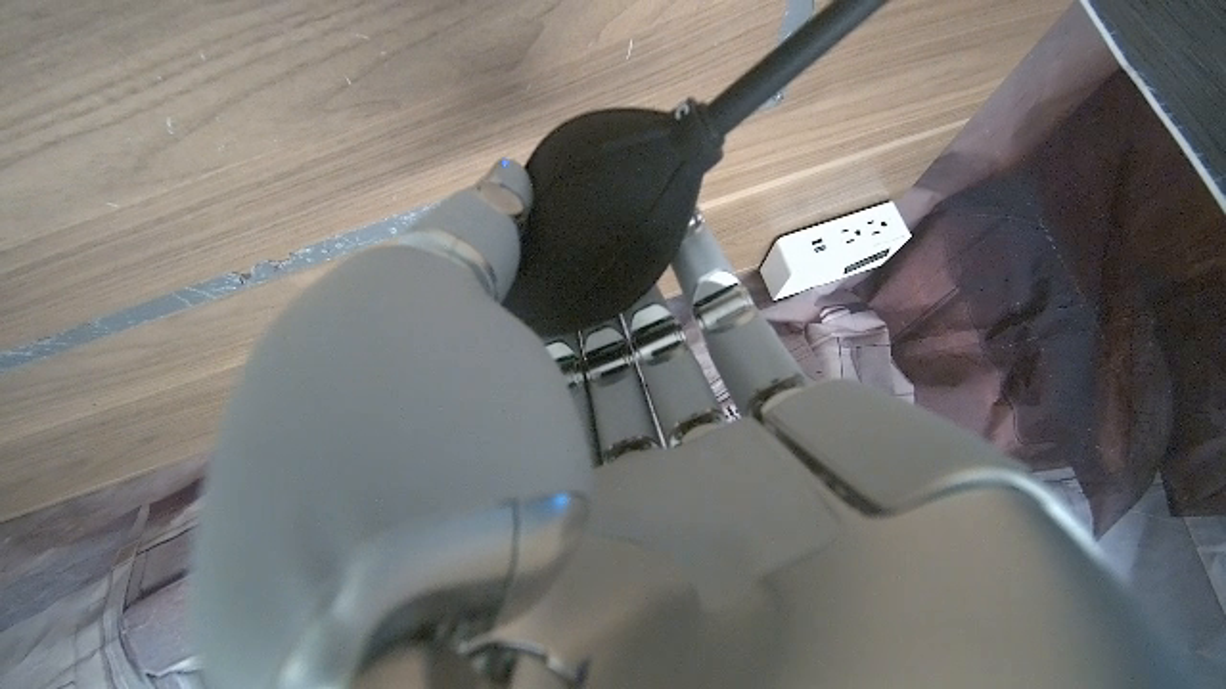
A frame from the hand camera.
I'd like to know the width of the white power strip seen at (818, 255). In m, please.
0.067 m.
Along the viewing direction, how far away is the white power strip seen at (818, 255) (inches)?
18.6 in.
